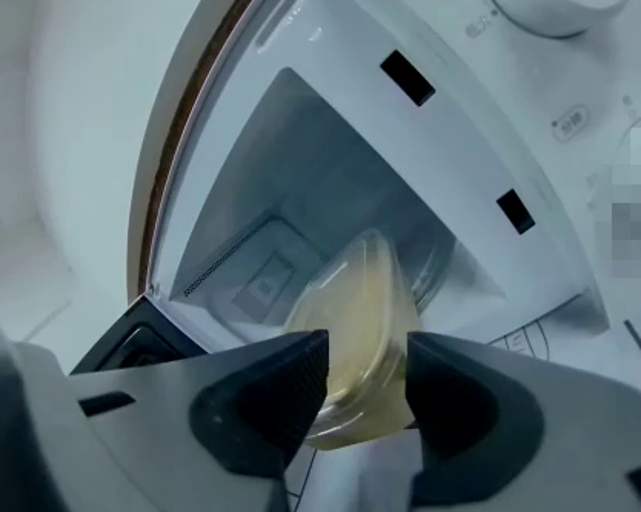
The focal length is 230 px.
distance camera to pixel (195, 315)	276 millimeters
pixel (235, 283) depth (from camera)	351 millimeters
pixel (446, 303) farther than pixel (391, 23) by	99 millimeters
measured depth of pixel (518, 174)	73 millimeters
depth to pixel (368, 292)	141 millimeters
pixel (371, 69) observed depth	74 millimeters
